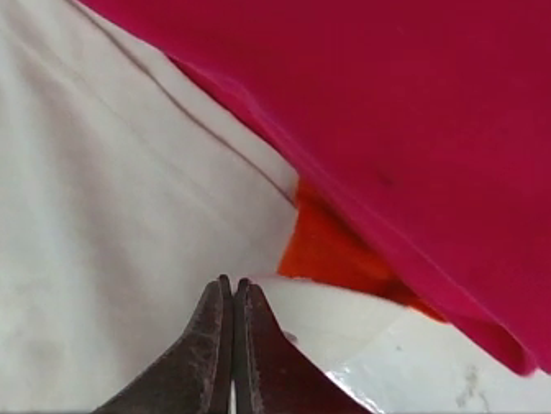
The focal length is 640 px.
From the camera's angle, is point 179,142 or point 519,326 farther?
point 179,142

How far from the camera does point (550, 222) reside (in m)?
0.147

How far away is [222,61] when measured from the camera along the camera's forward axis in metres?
0.158

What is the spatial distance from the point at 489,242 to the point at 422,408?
10.9 centimetres

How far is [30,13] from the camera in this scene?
0.232 metres

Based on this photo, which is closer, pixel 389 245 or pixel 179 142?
pixel 389 245

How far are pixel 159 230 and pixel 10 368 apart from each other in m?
0.092

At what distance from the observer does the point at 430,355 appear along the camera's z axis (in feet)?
0.772

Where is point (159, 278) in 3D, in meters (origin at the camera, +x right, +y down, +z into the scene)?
(-0.044, 0.027, 0.242)

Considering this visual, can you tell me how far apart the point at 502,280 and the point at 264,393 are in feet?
0.290

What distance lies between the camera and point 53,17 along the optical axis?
0.231m

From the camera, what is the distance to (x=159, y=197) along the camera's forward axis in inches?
9.32

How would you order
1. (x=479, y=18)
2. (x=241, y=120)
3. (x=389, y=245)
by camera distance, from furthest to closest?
(x=241, y=120)
(x=389, y=245)
(x=479, y=18)

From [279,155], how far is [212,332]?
0.121 m

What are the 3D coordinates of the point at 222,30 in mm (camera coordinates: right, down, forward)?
(-13, -43, 157)

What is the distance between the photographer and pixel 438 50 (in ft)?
0.475

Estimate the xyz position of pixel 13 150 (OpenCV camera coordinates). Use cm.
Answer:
(-10.1, -2.2, 24.3)

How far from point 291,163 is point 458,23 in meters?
0.087

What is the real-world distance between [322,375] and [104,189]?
0.547ft

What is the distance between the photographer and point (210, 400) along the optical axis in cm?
8.2

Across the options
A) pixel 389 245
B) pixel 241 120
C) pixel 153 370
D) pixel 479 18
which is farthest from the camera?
pixel 241 120

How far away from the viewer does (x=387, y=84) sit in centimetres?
15.1

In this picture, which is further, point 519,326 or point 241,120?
point 241,120
